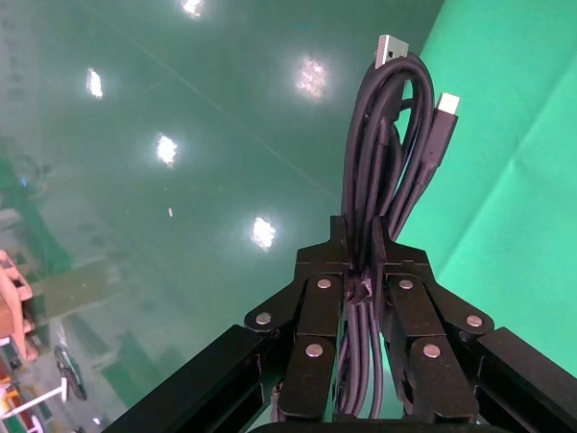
From where the picture was taken, the surface at (120, 143) is about 75 centimeters away.
From where the picture was taken, the surface at (531, 323) is about 36 centimeters away.
From where the picture was taken, the surface at (250, 10) is about 47 centimeters away.
From where the picture was taken, the surface at (231, 99) is about 53 centimeters away.
From where the picture was taken, the surface at (133, 156) is about 73 centimeters away.
